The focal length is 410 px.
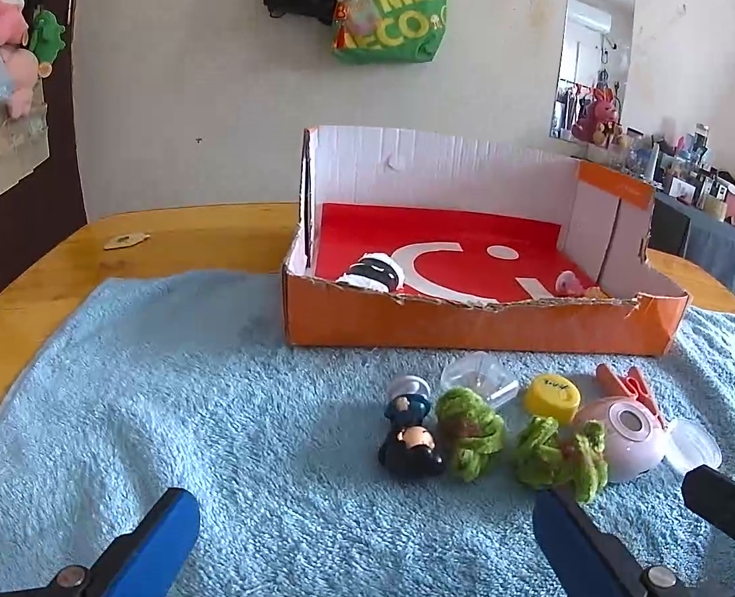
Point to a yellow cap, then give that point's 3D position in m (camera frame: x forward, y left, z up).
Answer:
(552, 397), at (0.191, -0.097, -0.049)

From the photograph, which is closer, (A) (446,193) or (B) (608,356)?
(B) (608,356)

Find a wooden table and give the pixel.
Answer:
(34, 286)

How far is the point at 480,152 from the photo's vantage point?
1.230 feet

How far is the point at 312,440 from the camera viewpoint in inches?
6.79

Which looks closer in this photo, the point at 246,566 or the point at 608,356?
the point at 246,566

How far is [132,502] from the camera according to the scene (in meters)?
0.131

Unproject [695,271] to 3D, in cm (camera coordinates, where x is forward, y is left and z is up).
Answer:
(41.2, -44.0, 5.7)

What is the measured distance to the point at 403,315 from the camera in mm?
217

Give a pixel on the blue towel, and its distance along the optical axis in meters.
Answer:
[266,478], 0.152 meters

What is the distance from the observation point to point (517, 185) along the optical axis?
0.387 m

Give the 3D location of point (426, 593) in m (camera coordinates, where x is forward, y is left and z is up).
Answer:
(0.115, -0.022, -0.104)

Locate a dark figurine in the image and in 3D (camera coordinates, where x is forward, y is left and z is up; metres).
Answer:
(411, 442), at (0.162, -0.019, -0.060)

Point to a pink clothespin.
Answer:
(630, 389)

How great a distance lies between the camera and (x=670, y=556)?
0.371 feet

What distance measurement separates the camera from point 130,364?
7.85 inches

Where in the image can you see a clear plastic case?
(478, 379)

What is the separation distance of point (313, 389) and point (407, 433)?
5.7 centimetres

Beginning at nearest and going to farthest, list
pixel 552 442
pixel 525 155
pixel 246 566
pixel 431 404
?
1. pixel 246 566
2. pixel 552 442
3. pixel 431 404
4. pixel 525 155

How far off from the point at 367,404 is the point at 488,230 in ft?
0.914

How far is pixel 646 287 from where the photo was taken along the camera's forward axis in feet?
0.943

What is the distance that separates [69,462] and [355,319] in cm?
16.7
